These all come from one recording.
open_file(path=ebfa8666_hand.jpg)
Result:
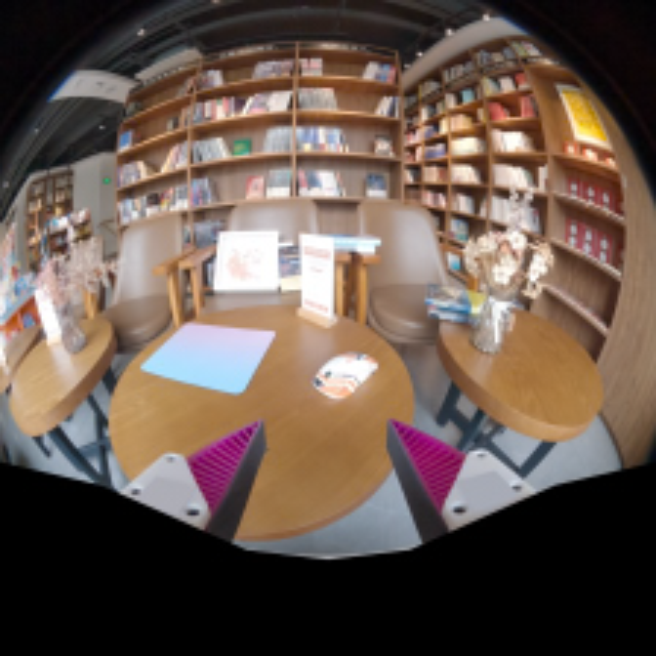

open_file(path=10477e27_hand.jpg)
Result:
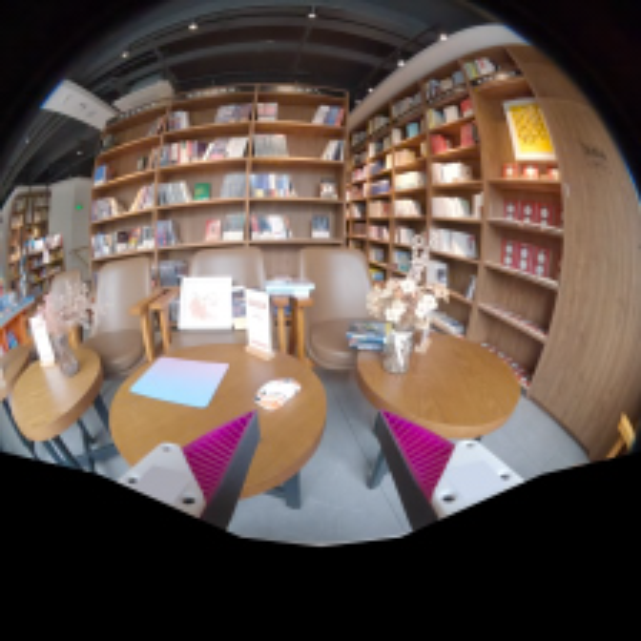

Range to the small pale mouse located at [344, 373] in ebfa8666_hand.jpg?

Approximately 41.8 centimeters.

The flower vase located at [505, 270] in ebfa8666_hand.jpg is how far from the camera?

It's 37.4 centimeters away.

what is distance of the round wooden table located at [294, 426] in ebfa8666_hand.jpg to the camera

I'd say 35.4 centimeters.

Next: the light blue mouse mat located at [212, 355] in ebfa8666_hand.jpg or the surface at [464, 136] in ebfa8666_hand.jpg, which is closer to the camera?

Going with the light blue mouse mat located at [212, 355] in ebfa8666_hand.jpg.

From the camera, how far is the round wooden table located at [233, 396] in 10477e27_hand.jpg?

Estimated at 58.5 centimeters.

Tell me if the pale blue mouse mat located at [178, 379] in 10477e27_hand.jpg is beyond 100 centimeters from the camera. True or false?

false

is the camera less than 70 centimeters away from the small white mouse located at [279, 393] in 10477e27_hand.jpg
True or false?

true

